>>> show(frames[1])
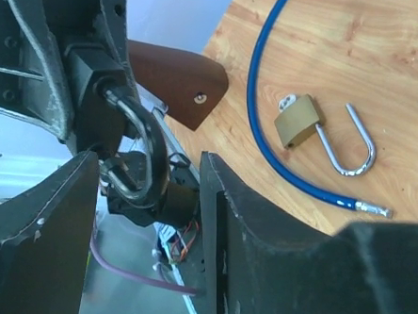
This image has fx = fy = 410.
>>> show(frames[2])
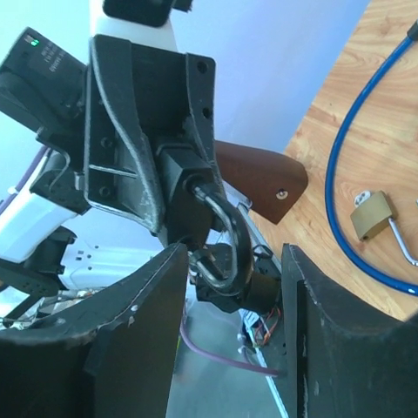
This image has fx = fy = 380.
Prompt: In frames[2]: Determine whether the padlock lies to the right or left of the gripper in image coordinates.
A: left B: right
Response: B

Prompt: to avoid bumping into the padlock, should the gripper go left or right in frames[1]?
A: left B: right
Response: A

